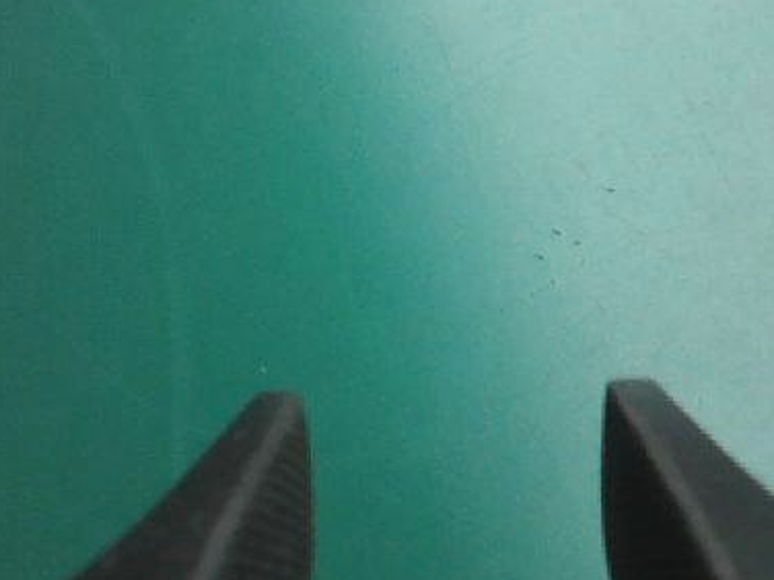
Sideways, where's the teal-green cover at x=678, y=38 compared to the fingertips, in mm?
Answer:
About 107 mm right.
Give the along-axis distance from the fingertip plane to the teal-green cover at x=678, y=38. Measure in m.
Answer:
0.351 m from the fingertips.
